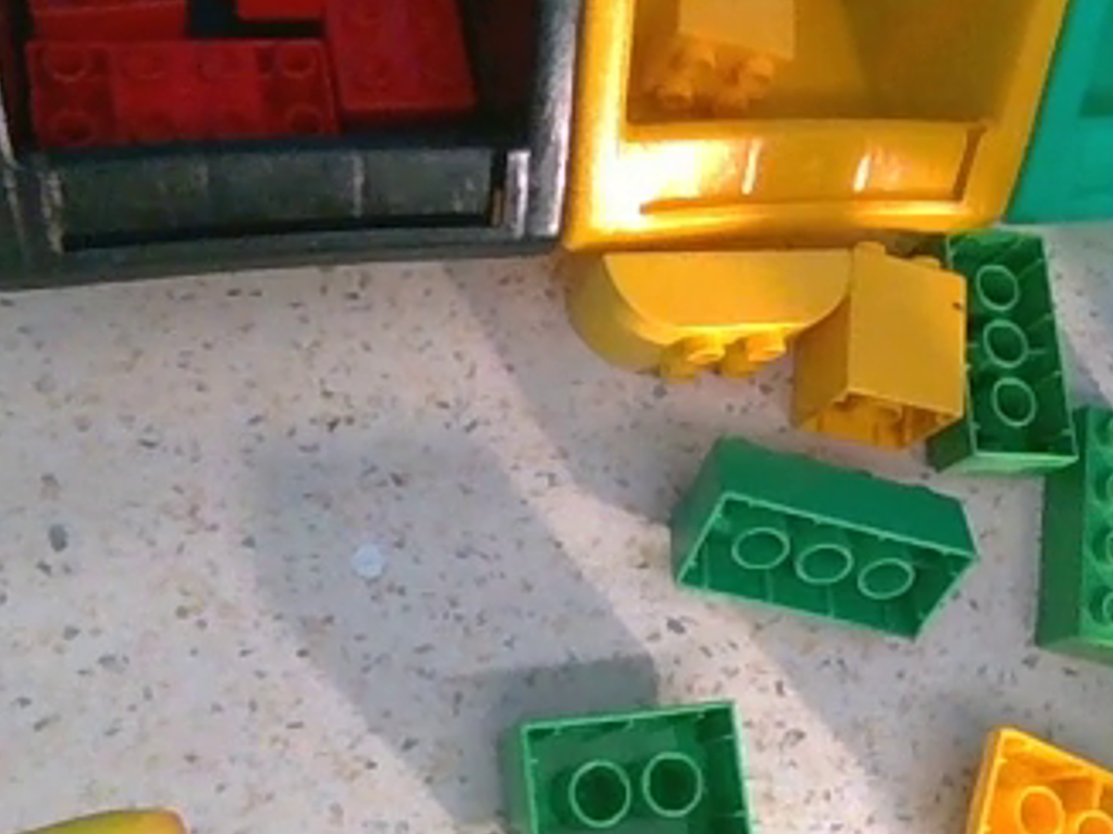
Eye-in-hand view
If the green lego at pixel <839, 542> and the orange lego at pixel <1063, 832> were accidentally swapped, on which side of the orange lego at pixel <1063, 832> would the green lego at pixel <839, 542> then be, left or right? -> right
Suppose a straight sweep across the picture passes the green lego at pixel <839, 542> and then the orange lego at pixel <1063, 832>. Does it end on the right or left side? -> right
